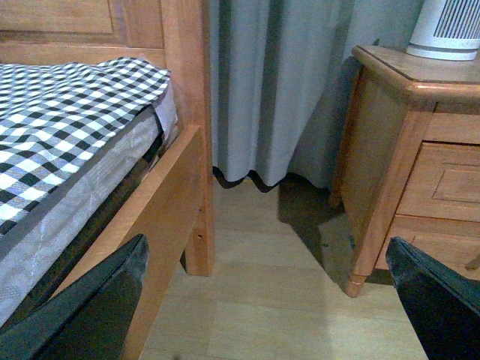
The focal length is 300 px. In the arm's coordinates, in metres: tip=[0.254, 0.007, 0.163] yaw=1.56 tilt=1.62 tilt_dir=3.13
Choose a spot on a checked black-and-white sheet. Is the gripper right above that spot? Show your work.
Checked black-and-white sheet: pixel (67, 113)
Where the gripper would land: below the picture
Offset right in the picture ≈ -0.176 m
Offset up in the picture ≈ 0.210 m
Picture right, in the arm's axes = (cos(yaw), sin(yaw)) = (cos(1.56), sin(1.56)) = (0.011, 1.000)
Picture up, in the arm's axes = (-sin(yaw), cos(yaw)) = (-1.000, 0.011)
Move = offset right × picture right + offset up × picture up = -0.176 × (0.011, 1.000) + 0.210 × (-1.000, 0.011) = (-0.212, -0.174) m
Goal = tip + move = (0.254, 0.007) + (-0.212, -0.174) = (0.042, -0.167) m
Length of the move = √((-0.212)² + (-0.174)²) = 0.274 m
Lined up (within 0.02 m)? 0.274 ≥ 0.02, so no
